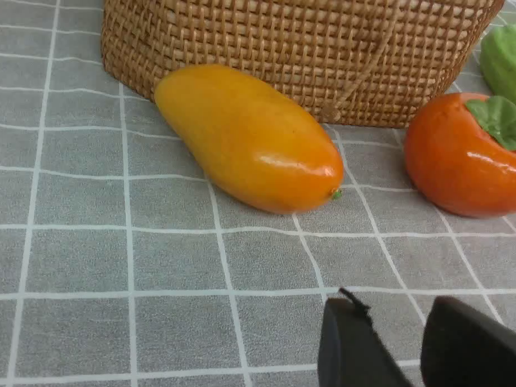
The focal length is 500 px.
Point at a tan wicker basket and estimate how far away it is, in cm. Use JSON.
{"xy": [283, 51], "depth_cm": 31.1}
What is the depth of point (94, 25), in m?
0.42
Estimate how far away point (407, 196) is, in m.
0.35
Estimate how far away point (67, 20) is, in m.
0.42
